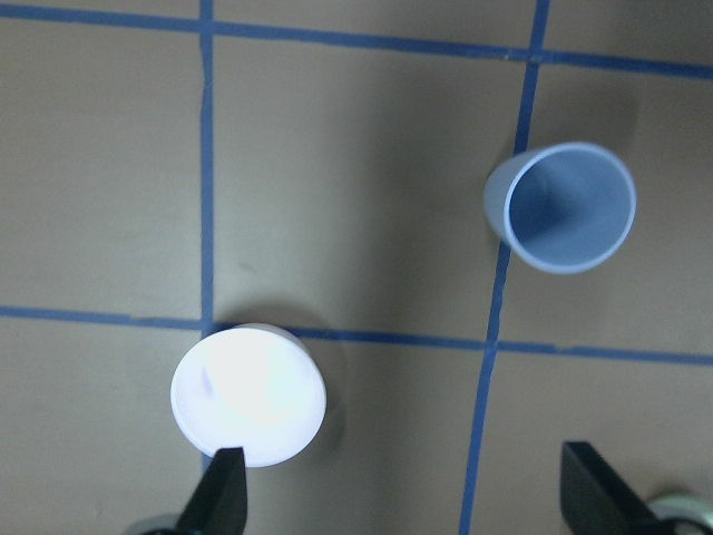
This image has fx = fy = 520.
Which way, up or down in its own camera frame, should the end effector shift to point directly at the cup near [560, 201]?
up
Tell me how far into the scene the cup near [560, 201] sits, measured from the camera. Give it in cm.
38.2
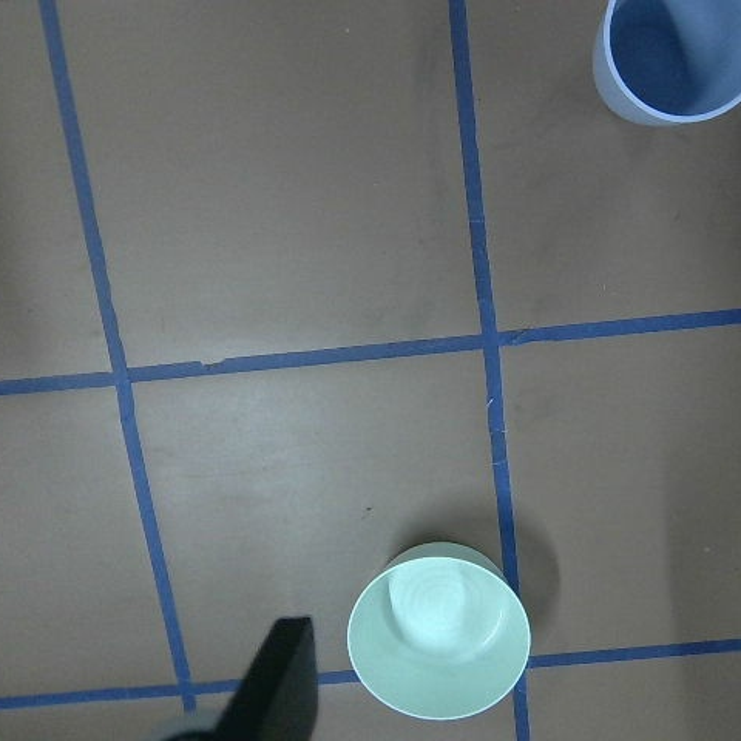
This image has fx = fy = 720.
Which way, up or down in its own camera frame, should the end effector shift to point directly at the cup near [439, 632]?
down
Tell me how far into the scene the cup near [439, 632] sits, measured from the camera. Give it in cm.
50.5
